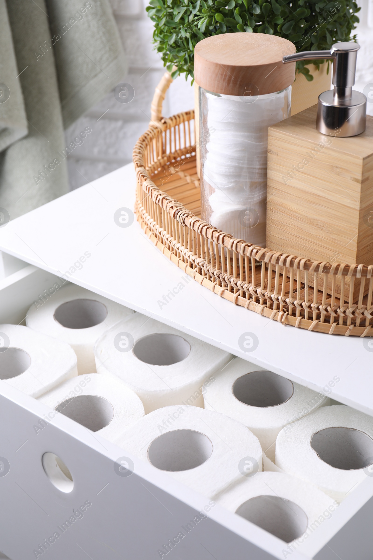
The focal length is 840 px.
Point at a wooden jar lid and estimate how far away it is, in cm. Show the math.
Position in the image: (243, 63)
Edges: (194, 63), (295, 64)
Size in pixels = sqrt((295 - 194)^2 + (64 - 63)^2) = 101 px
True size ≈ 8.6 cm
Depth = focal length * true size / size in pixels = 840 * 8.6 / 101 = 71.5 cm
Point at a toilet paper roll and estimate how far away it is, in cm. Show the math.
Position in the image: (195, 447)
Edges: (127, 432), (261, 462)
Size in pixels = sqrt((261 - 127)^2 + (462 - 432)^2) = 137 px
True size ≈ 11.8 cm
Depth = focal length * true size / size in pixels = 840 * 11.8 / 137 = 72.4 cm
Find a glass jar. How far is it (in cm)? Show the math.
Position in the image: (239, 125)
Edges: (233, 234), (246, 32)
Size in pixels = sqrt((246 - 233)^2 + (234 - 32)^2) = 202 px
True size ≈ 17.8 cm
Depth = focal length * true size / size in pixels = 840 * 17.8 / 202 = 74.0 cm
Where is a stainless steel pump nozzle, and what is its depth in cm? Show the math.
Position in the image: (343, 95)
Edges: (331, 47), (347, 135)
Size in pixels = sqrt((347 - 331)^2 + (135 - 47)^2) = 89 px
True size ≈ 7.4 cm
Depth = focal length * true size / size in pixels = 840 * 7.4 / 89 = 69.8 cm
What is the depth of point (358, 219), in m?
0.688
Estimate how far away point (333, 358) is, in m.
0.690
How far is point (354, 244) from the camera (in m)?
0.700
